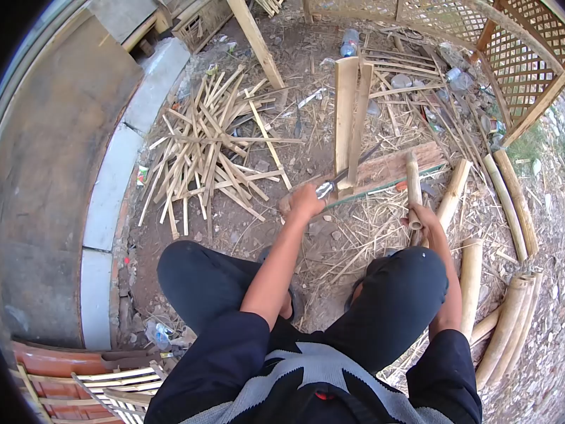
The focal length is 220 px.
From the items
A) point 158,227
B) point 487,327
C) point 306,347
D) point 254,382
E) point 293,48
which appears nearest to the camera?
point 254,382

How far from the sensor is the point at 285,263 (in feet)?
1.396

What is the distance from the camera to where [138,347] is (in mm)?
823

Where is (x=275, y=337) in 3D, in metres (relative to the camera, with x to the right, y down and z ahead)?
(-0.024, 0.309, 0.476)

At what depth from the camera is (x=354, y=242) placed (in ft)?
2.451

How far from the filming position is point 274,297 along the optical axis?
39.1cm

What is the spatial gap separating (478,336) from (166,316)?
1.351 metres

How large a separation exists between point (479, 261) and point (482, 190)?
1.084ft

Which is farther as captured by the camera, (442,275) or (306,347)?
(306,347)

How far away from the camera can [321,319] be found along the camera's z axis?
699 millimetres

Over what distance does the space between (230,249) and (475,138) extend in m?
1.267

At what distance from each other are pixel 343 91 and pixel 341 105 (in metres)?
0.037

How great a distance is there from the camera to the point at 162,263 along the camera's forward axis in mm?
348

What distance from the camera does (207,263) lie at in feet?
1.205

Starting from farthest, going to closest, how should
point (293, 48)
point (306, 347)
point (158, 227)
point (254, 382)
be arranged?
1. point (293, 48)
2. point (158, 227)
3. point (306, 347)
4. point (254, 382)

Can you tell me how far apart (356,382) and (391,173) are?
70.5 centimetres

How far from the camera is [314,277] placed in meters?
0.749

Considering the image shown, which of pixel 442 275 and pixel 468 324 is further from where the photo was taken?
pixel 468 324

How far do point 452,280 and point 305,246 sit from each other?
20.50 inches

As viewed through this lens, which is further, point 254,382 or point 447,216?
point 447,216

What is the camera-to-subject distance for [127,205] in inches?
37.01

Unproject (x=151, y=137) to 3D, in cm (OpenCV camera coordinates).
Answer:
(-72.8, -40.8, 98.3)

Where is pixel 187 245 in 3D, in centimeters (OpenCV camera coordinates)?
(-17.5, 5.9, 36.7)
